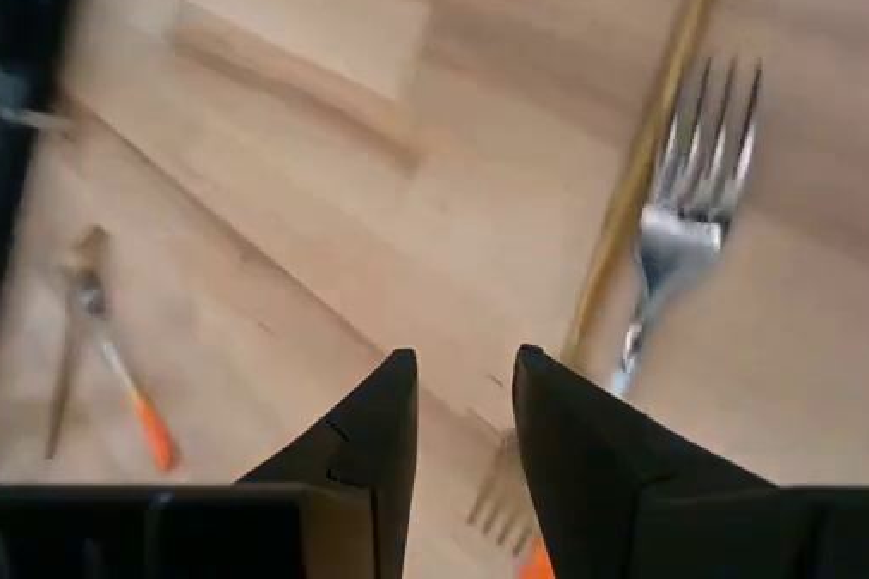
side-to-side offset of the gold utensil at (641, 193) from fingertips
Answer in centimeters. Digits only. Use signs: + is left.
-5.8
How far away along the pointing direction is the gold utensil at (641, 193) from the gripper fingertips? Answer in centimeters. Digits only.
7.3
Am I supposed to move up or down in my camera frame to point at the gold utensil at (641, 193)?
up
